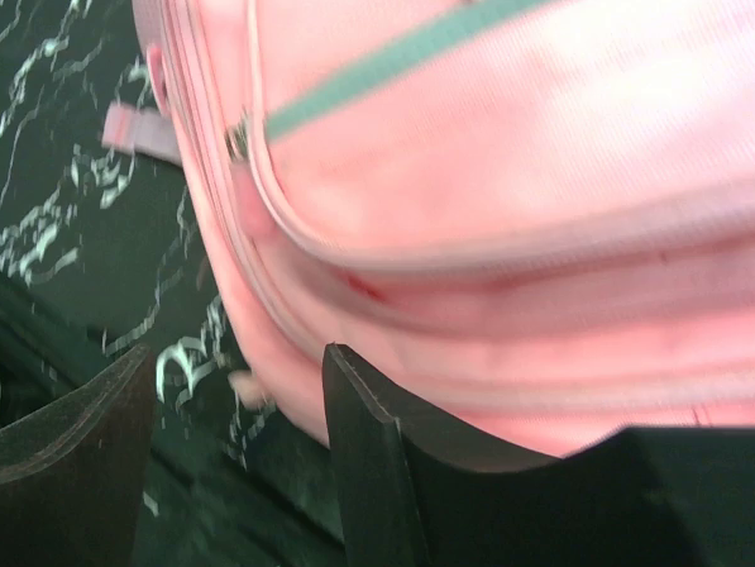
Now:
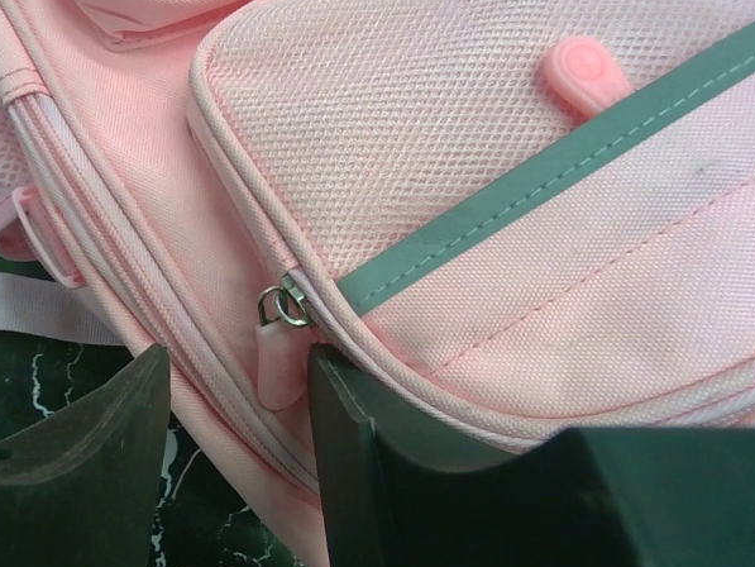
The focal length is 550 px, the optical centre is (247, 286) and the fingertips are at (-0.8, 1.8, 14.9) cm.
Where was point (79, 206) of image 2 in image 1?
[171, 58]
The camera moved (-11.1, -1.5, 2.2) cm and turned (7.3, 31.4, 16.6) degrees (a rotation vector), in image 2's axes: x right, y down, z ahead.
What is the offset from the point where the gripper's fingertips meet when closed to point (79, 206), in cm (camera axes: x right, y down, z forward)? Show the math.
Match in image 1: (171, 58)
Lens distortion: small
With the camera's turn undone = (171, 58) rotated by (-7.3, -31.4, -16.6) degrees = (-263, 171)
Disparity in x = -263 - 79 = -342 px
Pixels from centre = -263 - 247 = -510 px
Depth = (focal length × move right - pixels from centre × move ahead) / disparity = (550 × (-11.1) - (-510) × 2.2) / (-342) = (-6105 - (-1122)) / (-342) = -4983 / (-342) = 14.6 cm
Right of the camera = (x - centre x) × depth / focal length = (79 - 247) × 14.6 / 550 = -4.5 cm
Down from the camera = (y - centre y) × depth / focal length = (206 - 286) × 14.6 / 550 = -2.1 cm
Offset = (right, down, depth) - fingertips = (-4.5, -2.1, 14.6) - (-0.8, 1.8, 14.9) = (-3.7, -3.9, -0.3) cm
Would the fingertips close on that exact spot? no
